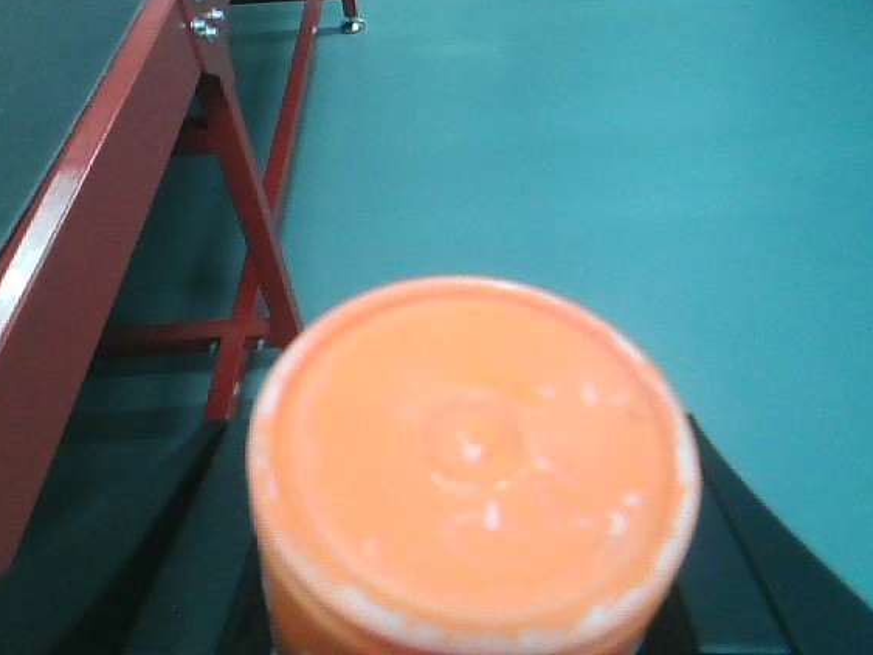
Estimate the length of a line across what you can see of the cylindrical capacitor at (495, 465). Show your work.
Actual size ≈ 5.1 cm
Endpoints: (247, 465), (698, 465)
Size in the image = 698 - 247 = 451 px
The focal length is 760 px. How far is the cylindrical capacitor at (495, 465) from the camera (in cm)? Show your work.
Depth = focal length * actual size / size in the image = 760 * 5.1 / 451 = 8.6 cm
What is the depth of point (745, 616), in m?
0.082
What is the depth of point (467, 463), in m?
0.088
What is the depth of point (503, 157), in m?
1.871
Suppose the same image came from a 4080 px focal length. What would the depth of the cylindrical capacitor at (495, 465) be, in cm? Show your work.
Depth = focal length * actual size / size in the image = 4080 * 5.1 / 451 = 46.1 cm
